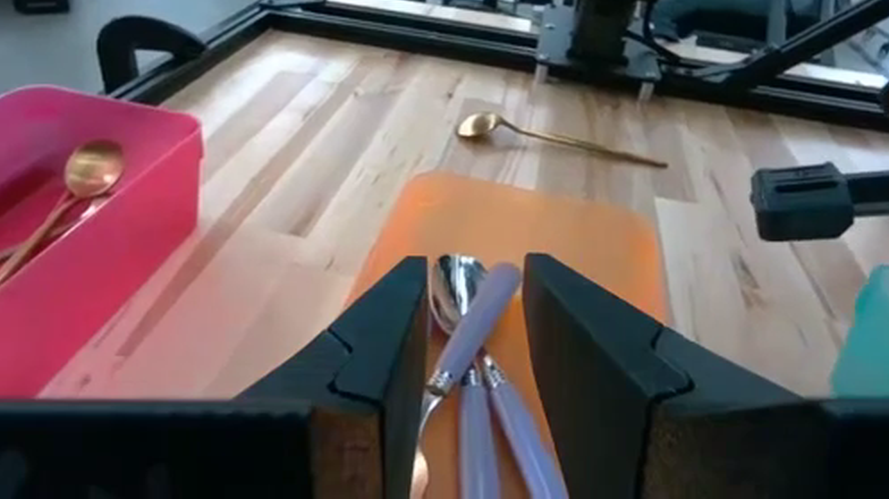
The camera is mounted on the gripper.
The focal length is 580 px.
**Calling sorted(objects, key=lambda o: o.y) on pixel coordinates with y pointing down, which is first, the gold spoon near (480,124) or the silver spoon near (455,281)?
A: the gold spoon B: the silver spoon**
A

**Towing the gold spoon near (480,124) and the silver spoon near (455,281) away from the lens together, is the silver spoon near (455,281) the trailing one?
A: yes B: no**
A

